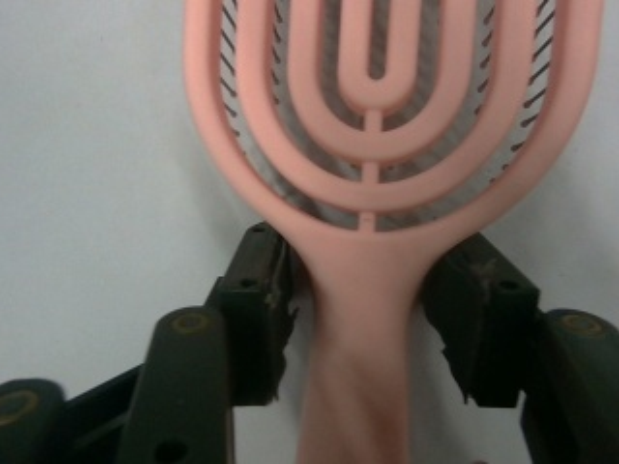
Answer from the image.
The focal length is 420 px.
(1) Which sits further from the lens, pixel (0, 118) or pixel (430, 116)?
A) pixel (430, 116)
B) pixel (0, 118)
Solution: B
(2) Find the distance between pixel (271, 207) and the camera.
A) 8 cm
B) 4 cm
C) 15 cm
Solution: A
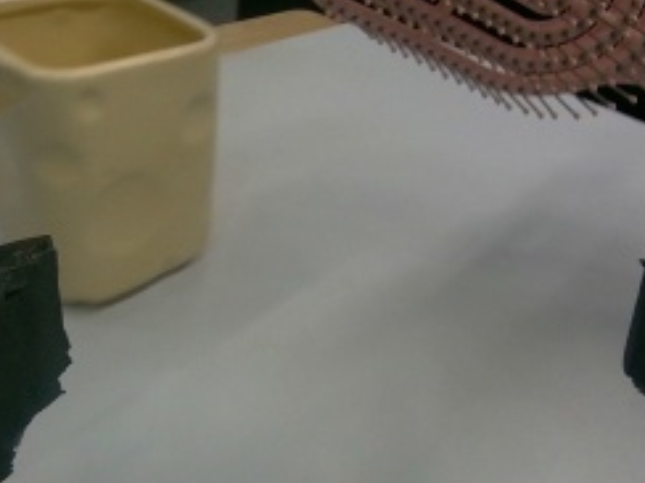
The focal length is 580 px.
(3) Which sits further from the lens, the cup seen at (88, 133) or pixel (96, 270)?
A) the cup seen at (88, 133)
B) pixel (96, 270)
Solution: B
(4) Find the distance between pixel (215, 259) and the camera.
A) 29 cm
B) 6 cm
C) 62 cm
D) 13 cm
Solution: A
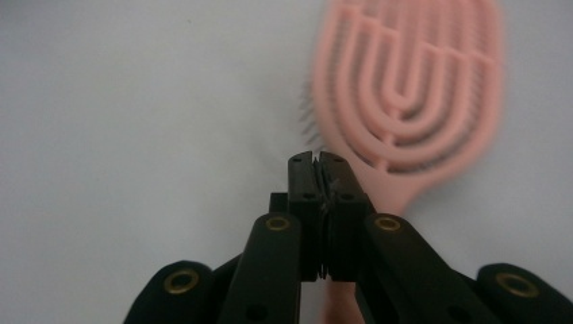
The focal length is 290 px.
(5) Which sits further from the lens, pixel (297, 209) or the pink hairbrush seen at (412, 88)?
A) the pink hairbrush seen at (412, 88)
B) pixel (297, 209)
Solution: A
(6) Find the distance between pixel (310, 203) and the camera.
A) 26 cm
B) 8 cm
C) 14 cm
D) 48 cm
Solution: B
